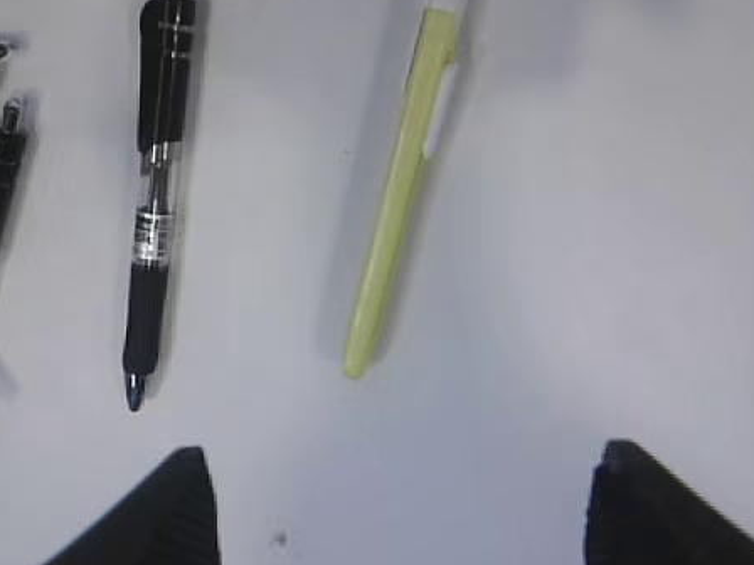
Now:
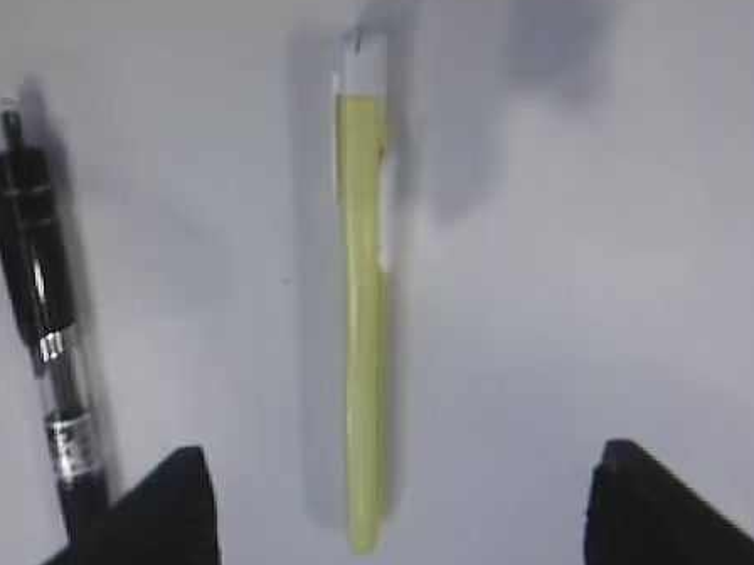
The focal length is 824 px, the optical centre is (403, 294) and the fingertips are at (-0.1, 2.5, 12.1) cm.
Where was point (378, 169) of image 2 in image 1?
[440, 76]
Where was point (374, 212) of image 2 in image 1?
[429, 108]
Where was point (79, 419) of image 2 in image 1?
[164, 216]
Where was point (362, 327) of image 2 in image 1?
[395, 201]
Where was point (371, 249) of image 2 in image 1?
[419, 137]
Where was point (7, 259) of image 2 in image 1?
[145, 77]
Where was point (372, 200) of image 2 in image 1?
[430, 99]
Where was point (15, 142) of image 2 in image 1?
out of view
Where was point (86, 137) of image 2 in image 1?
[227, 3]
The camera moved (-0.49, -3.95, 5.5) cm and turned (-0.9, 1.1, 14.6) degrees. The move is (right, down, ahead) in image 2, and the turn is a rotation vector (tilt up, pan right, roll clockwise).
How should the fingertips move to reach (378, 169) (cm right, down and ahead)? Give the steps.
Match in image 1: (440, 76)
Lens distortion: small
Corrected for the turn = (440, 76) rotated by (0.9, -1.1, -14.6) degrees = (366, 62)
Parallax in y = 62 - 169 = -107 px
Pixels from centre = 62 - 294 = -232 px
Depth = (focal length × move down - pixels from centre × move ahead) / parallax = (824 × (-3.95) - (-232) × 5.5) / (-107) = (-3254.8 - (-1276)) / (-107) = -1978.8 / (-107) = 18.5 cm
Right of the camera = (x - centre x) × depth / focal length = (378 - 403) × 18.5 / 824 = -0.6 cm
Down from the camera = (y - centre y) × depth / focal length = (169 - 294) × 18.5 / 824 = -2.8 cm
From the fingertips = (right, down, depth) - fingertips = (-0.6, -2.8, 18.5) - (-0.1, 2.5, 12.1) = (-0.5, -5.3, 6.4) cm
If I closed now, would that point be between the fingertips? no
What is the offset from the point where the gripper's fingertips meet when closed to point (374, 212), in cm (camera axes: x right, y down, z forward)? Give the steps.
Match in image 1: (429, 108)
Lens distortion: small
Corrected for the turn = (429, 108) rotated by (0.9, -1.1, -14.6) degrees = (364, 96)
Parallax in y = 96 - 212 = -116 px
Pixels from centre = 96 - 294 = -198 px
Depth = (focal length × move down - pixels from centre × move ahead) / parallax = (824 × (-3.95) - (-198) × 5.5) / (-116) = (-3254.8 - (-1089)) / (-116) = -2165.8 / (-116) = 18.7 cm
Right of the camera = (x - centre x) × depth / focal length = (374 - 403) × 18.7 / 824 = -0.7 cm
Down from the camera = (y - centre y) × depth / focal length = (212 - 294) × 18.7 / 824 = -1.9 cm
From the fingertips = (right, down, depth) - fingertips = (-0.7, -1.9, 18.7) - (-0.1, 2.5, 12.1) = (-0.6, -4.4, 6.6) cm
If I closed now, would that point be between the fingertips? no
